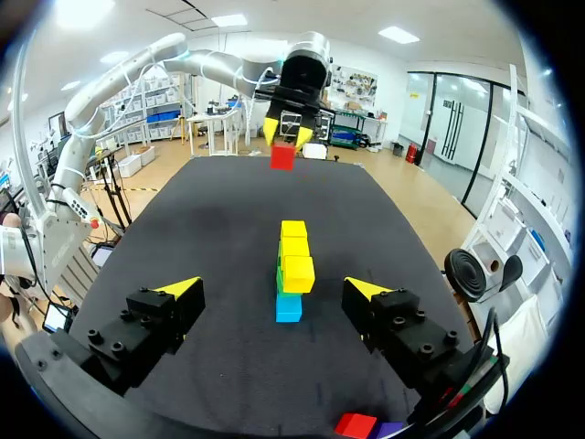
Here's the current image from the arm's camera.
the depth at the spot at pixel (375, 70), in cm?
325.5 cm
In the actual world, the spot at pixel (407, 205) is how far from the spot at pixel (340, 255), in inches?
89.4 in
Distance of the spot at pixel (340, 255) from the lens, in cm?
33.1 cm
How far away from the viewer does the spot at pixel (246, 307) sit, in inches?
9.5 in
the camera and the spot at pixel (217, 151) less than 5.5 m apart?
Yes
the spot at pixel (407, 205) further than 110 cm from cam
Yes
